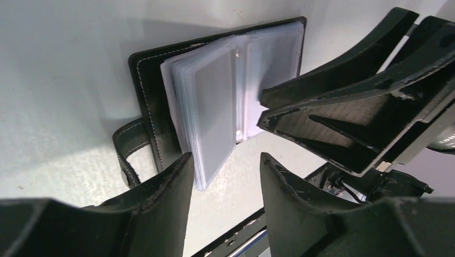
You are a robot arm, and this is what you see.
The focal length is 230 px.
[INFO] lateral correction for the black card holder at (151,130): left
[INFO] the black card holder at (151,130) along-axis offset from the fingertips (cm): 1.4
